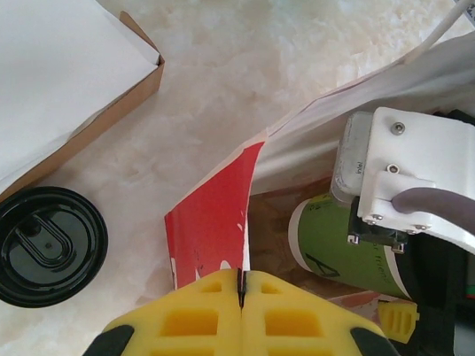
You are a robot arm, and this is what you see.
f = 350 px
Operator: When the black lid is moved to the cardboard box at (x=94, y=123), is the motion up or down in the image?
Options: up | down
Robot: up
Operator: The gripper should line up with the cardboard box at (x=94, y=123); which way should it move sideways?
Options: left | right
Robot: left
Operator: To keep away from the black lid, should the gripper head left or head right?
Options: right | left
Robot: right
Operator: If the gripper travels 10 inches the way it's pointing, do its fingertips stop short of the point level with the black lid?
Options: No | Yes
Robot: No
